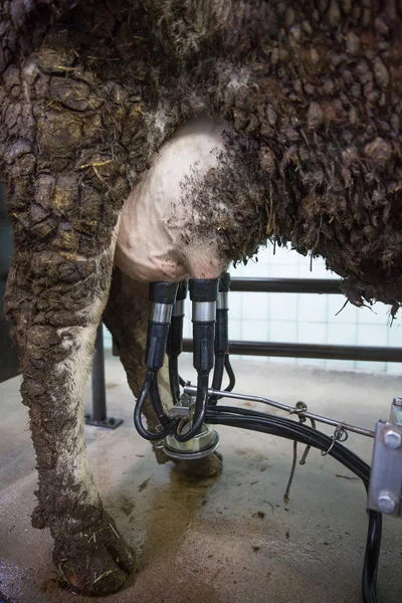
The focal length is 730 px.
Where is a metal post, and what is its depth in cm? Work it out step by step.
Location: (99, 388)
Edges: (99, 324), (102, 426)
Apparent span = sqrt((102 - 99)**2 + (426 - 324)**2) = 102 px
True span ~ 25.1 cm
Depth = focal length * true span / apparent span = 730 * 25.1 / 102 = 179.6 cm
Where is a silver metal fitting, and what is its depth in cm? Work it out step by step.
Location: (197, 441)
Edges: (183, 394), (195, 457)
Apparent span = sqrt((195 - 183)**2 + (457 - 394)**2) = 64 px
True span ~ 11.2 cm
Depth = focal length * true span / apparent span = 730 * 11.2 / 64 = 127.7 cm
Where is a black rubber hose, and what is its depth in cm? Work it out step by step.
Location: (198, 410)
Edges: (185, 441), (207, 372)
Apparent span = sqrt((207 - 185)**2 + (441 - 372)**2) = 72 px
True span ~ 11.6 cm
Depth = focal length * true span / apparent span = 730 * 11.6 / 72 = 117.6 cm
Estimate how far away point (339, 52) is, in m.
0.959
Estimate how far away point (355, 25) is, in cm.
94.6
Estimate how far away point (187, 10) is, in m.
1.016
